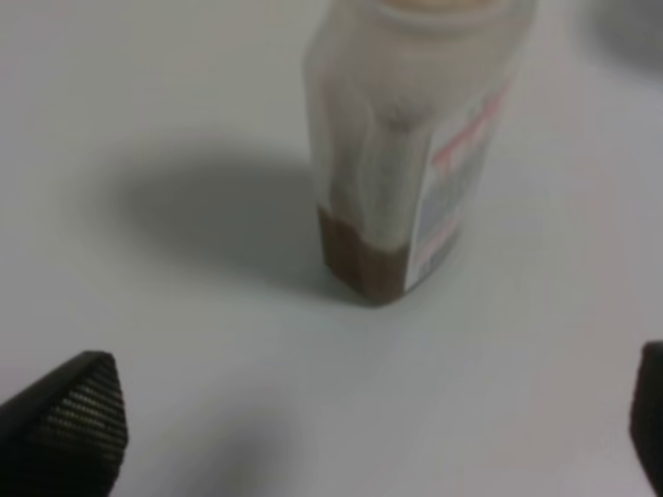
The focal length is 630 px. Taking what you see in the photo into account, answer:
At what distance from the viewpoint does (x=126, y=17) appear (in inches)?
11.92

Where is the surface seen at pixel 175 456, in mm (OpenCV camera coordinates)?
(-48, 65, 197)

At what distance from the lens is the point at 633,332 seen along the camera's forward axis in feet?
0.72

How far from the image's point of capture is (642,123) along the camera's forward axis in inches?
10.75

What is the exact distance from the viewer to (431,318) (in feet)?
0.73

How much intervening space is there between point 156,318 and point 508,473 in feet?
0.41

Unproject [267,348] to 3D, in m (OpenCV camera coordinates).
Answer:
(-0.021, 0.035, 0.216)

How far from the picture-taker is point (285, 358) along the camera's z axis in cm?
21.4

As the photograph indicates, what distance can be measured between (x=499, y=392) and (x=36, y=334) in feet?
0.52

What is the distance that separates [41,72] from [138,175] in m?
0.08

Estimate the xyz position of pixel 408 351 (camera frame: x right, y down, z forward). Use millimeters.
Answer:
(27, 37, 216)

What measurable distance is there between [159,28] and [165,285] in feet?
0.45

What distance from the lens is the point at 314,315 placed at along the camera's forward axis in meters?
0.22

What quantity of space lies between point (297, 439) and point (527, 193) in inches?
5.21

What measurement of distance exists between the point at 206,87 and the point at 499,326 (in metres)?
0.16

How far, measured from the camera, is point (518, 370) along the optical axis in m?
0.21

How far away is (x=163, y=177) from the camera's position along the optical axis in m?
0.25

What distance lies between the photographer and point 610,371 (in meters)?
0.21
